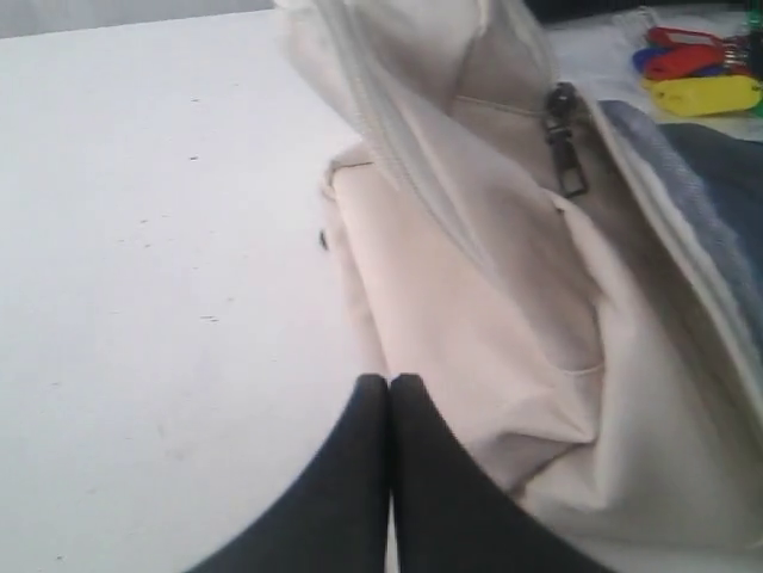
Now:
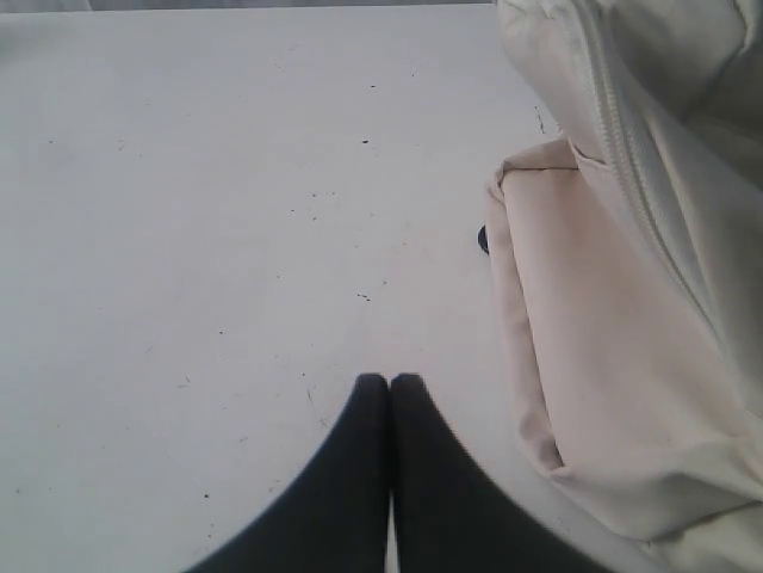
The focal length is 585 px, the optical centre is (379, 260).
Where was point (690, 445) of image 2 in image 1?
[515, 403]
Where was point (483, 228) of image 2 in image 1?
[322, 229]
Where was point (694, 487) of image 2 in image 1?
[522, 442]
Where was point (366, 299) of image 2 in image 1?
[211, 323]
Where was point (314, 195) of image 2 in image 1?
[144, 224]
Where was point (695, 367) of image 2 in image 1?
[516, 326]
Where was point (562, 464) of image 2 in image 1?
hidden
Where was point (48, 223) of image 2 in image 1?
out of view
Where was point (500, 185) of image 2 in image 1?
[331, 185]
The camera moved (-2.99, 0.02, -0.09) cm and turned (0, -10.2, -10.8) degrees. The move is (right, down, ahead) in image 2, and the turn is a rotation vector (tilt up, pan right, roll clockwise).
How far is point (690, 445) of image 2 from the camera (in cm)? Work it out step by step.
In image 1: (515, 403)
Lens distortion: small
With the camera's turn undone = (515, 403) rotated by (0, 10.2, 10.8) degrees = (598, 445)
Shift in x = 598 − 690 = -92 px
Pixels from centre = 598 − 379 = 219 px
Depth = (focal length × move right − pixels from centre × move ahead) ÷ shift = (585 × (-2.99) − 219 × (-0.09)) ÷ (-92) = (-1749.15 − (-19.71)) ÷ (-92) = -1729.44 ÷ (-92) = 18.8 cm
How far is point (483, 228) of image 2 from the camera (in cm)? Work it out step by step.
In image 1: (322, 229)
Lens distortion: small
With the camera's turn undone = (322, 229) rotated by (0, 10.2, 10.8) degrees = (433, 229)
Shift in x = 433 − 483 = -50 px
Pixels from centre = 433 − 379 = 54 px
Depth = (focal length × move right − pixels from centre × move ahead) ÷ shift = (585 × (-2.99) − 54 × (-0.09)) ÷ (-50) = (-1749.15 − (-4.86)) ÷ (-50) = -1744.29 ÷ (-50) = 34.9 cm
